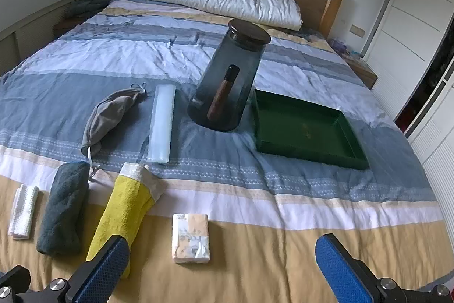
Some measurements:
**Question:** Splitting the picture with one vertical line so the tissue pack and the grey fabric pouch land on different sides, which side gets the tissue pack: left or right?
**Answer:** Right.

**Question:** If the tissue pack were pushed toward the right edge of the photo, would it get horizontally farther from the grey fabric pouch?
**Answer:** Yes.

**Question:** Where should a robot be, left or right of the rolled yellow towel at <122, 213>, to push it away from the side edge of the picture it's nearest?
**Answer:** Left.

